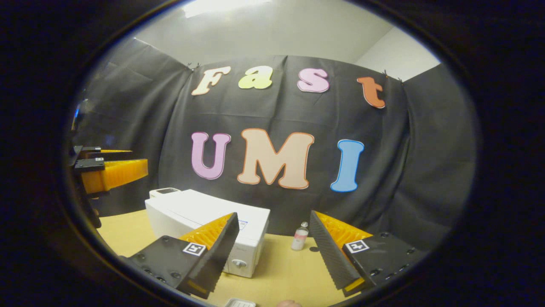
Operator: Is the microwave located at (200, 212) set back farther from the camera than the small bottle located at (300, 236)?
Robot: No
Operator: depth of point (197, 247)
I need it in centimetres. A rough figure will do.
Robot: 6
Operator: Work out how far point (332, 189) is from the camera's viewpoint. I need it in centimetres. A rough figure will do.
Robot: 63
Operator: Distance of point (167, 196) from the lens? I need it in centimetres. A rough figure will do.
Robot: 44
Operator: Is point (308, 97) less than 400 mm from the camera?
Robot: No
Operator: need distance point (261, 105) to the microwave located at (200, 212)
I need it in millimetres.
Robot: 662
